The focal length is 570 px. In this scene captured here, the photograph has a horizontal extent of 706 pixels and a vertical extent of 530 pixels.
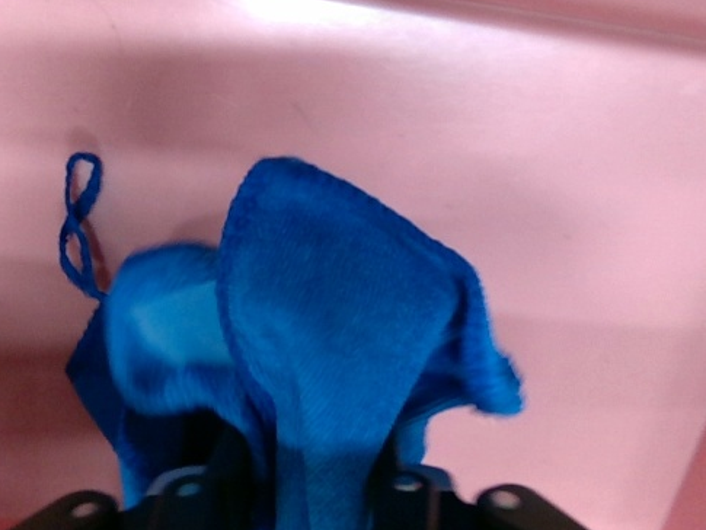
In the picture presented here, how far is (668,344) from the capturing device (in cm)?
21.1

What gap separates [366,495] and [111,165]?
127 mm

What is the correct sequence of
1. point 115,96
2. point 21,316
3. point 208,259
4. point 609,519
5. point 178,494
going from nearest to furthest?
point 178,494 < point 208,259 < point 115,96 < point 21,316 < point 609,519

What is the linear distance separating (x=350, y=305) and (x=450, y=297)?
2.2cm

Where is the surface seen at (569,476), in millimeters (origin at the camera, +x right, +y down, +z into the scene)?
(89, 87, 236)

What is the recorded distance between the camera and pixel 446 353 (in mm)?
131

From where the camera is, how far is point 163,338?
13.9 cm

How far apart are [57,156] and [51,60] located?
3.0 cm

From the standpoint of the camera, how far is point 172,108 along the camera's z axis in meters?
0.171

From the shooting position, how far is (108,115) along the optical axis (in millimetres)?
172

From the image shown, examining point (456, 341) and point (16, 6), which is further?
point (16, 6)

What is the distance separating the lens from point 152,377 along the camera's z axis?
139 mm

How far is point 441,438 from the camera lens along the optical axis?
0.226 meters

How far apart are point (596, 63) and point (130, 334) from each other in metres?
0.156

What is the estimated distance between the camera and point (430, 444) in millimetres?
227

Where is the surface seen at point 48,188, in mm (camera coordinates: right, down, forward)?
(-99, -25, 180)

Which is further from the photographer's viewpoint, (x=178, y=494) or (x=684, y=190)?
(x=684, y=190)

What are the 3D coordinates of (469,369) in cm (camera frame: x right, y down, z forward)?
(2.7, 2.4, 13.2)

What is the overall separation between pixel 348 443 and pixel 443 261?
45 mm

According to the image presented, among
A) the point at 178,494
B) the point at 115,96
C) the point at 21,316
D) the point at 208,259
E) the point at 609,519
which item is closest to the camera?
the point at 178,494

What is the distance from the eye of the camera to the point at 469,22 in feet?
0.540

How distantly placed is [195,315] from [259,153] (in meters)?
0.062
